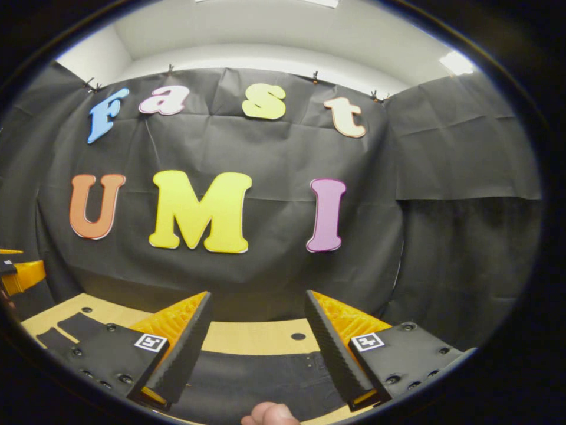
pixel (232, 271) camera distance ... 69.5 centimetres
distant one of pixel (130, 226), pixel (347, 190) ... pixel (347, 190)
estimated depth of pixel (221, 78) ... 77.3 centimetres
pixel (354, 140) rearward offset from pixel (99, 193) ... 40.6 centimetres
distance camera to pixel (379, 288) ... 89.2 centimetres
